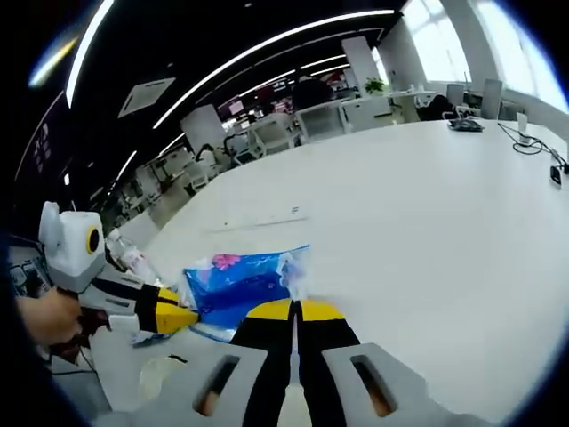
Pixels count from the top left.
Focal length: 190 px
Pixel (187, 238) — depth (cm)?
Along the camera's viewing axis, pixel (187, 238) is 50.6 centimeters out.

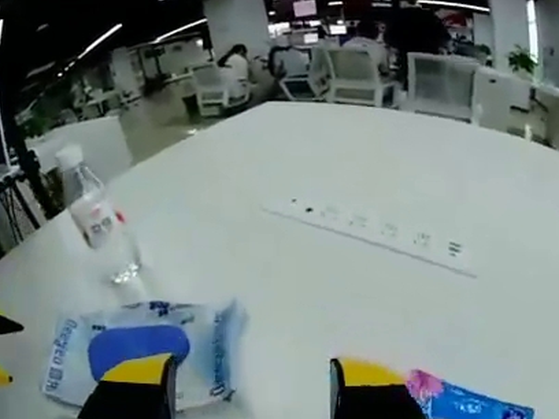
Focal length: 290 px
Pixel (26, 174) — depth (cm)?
Along the camera's viewing axis, pixel (26, 174) is 55.8 centimeters out.

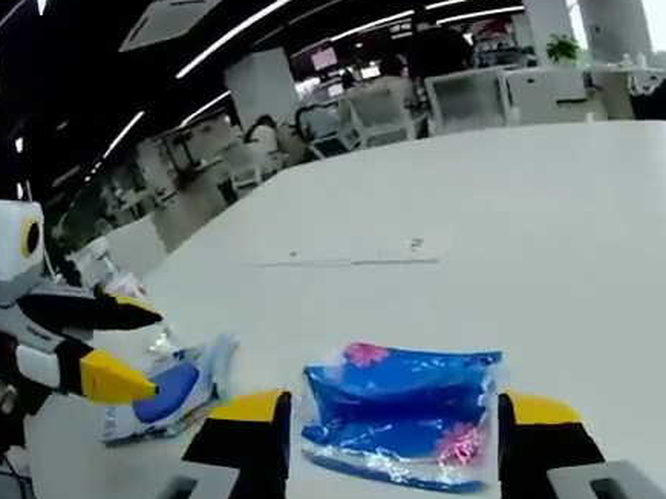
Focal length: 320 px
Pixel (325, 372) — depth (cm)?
Along the camera's viewing axis, pixel (325, 372) is 22.6 centimeters out.

